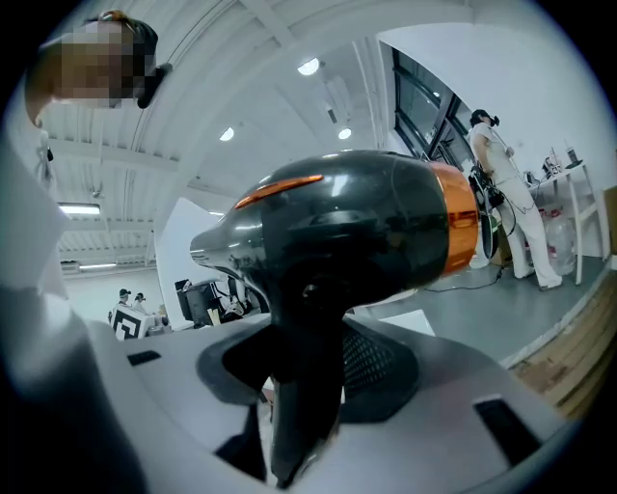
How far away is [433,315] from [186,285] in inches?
141.45

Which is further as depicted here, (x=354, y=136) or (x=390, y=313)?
(x=354, y=136)

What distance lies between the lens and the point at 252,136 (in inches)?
181.38

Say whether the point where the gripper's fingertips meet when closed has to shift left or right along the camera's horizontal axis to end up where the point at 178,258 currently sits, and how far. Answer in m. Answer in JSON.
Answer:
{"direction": "left", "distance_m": 3.042}

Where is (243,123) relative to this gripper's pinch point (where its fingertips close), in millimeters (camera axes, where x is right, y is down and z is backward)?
(-2293, -4179, -3844)

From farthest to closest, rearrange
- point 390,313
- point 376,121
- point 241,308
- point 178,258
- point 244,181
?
point 244,181 > point 376,121 > point 178,258 > point 241,308 > point 390,313

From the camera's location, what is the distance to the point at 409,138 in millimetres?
3875

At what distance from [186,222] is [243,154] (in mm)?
3833

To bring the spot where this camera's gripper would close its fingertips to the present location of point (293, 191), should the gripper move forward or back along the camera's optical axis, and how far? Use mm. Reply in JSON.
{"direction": "back", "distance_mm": 29}

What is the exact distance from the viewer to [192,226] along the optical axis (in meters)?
3.372

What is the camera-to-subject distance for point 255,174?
6.733 m

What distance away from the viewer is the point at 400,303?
1515 mm

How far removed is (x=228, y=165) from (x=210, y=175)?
96.8 cm

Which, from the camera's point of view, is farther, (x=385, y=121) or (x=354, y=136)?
(x=354, y=136)

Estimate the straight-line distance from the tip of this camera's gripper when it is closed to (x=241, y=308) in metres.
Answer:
2.579

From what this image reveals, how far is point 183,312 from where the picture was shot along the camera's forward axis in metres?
1.963

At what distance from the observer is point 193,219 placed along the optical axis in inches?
136.88

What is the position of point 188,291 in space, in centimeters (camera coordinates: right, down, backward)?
(-219.4, 92.6, -208.1)

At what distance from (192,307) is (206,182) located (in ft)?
20.233

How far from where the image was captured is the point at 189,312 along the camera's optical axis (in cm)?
204.0

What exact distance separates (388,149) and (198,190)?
369.08 inches

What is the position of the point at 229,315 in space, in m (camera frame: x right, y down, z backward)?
(-1.279, 1.199, -2.004)

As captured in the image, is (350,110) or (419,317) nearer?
(419,317)

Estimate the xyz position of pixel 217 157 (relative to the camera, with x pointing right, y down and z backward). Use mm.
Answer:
(-3758, -3431, -4819)

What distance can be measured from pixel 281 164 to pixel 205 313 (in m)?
6.949

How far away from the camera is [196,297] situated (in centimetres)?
203.1

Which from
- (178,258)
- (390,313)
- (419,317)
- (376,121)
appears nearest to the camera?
(419,317)
